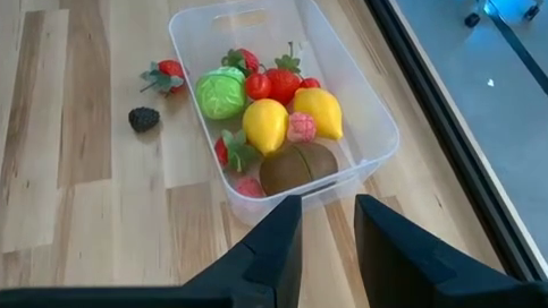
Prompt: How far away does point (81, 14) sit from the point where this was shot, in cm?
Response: around 42.6 cm

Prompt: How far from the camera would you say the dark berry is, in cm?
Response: around 34.3 cm

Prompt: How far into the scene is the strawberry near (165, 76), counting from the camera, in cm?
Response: around 35.9 cm

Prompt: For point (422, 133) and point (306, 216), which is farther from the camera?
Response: point (422, 133)

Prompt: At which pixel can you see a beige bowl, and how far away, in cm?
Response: no beige bowl in this image

